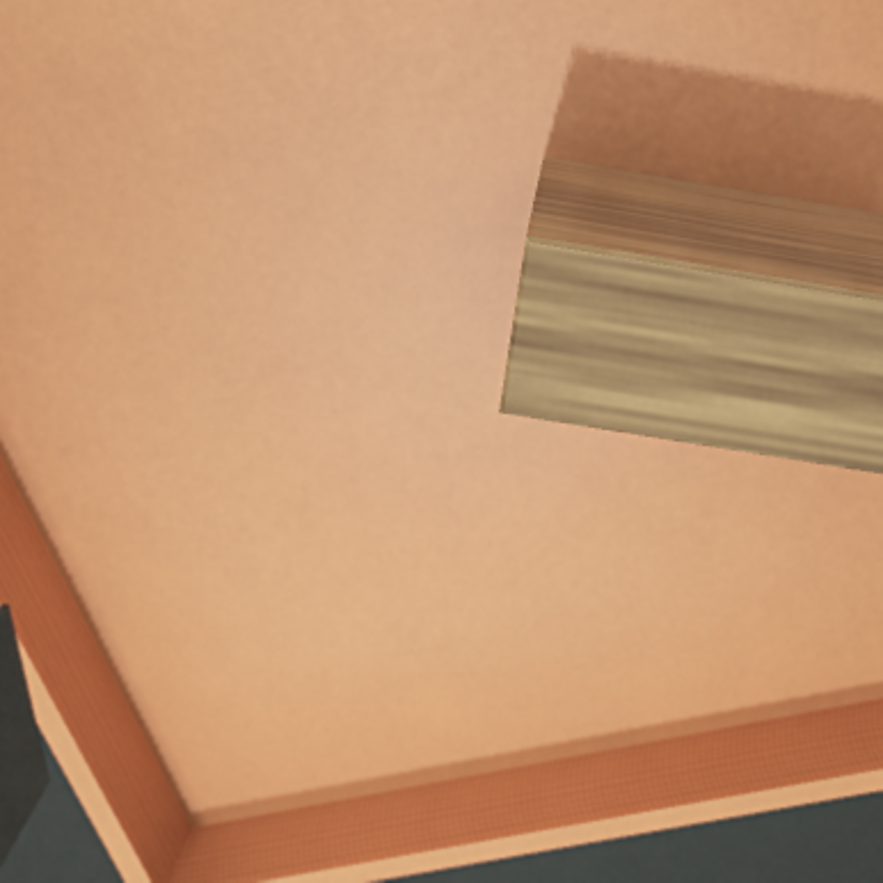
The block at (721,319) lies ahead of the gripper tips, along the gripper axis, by nine centimetres.
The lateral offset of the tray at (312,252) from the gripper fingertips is six centimetres to the left.
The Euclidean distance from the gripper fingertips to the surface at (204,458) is seventeen centimetres.
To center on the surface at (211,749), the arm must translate left.
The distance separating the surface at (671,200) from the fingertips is twelve centimetres.
